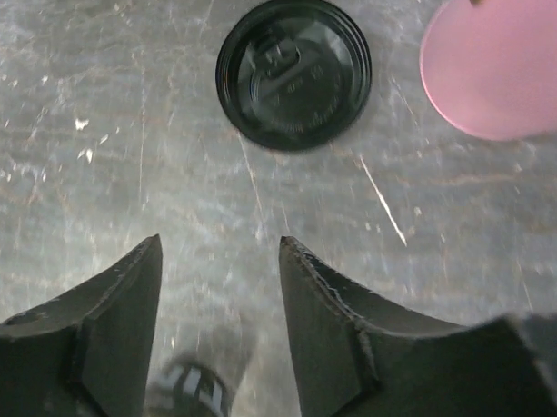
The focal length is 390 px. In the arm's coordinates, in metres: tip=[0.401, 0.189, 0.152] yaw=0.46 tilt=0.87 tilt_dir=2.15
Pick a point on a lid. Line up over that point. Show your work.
Lid: at (294, 55)
Where the gripper would land: (248, 218)
Error right in the picture ~ 0.031 m
Error up in the picture ~ 0.104 m
Picture right, in the arm's axes = (cos(yaw), sin(yaw)) = (cos(0.46), sin(0.46)) = (0.896, 0.444)
Picture up, in the arm's axes = (-sin(yaw), cos(yaw)) = (-0.444, 0.896)
Move = error right * picture right + error up * picture up = 0.031 * (0.896, 0.444) + 0.104 * (-0.444, 0.896) = (-0.018, 0.107) m
Goal = tip + move = (0.401, 0.189) + (-0.018, 0.107) = (0.383, 0.296) m
Distance to move = sqrt((-0.018)**2 + 0.107**2) = 0.109 m
Lined up before the move (within 0.02 m)? 0.109 >= 0.02, so no
